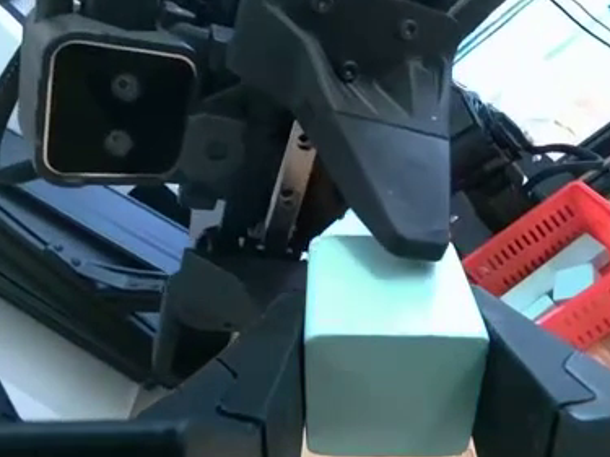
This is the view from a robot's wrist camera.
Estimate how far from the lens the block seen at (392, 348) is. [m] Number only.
0.079

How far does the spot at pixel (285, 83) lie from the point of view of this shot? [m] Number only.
0.129

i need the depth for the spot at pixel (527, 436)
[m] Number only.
0.067

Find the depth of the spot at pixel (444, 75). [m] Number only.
0.131

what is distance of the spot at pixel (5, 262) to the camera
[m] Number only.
0.470

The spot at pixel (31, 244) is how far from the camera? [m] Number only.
0.467

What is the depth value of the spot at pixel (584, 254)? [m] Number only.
0.411

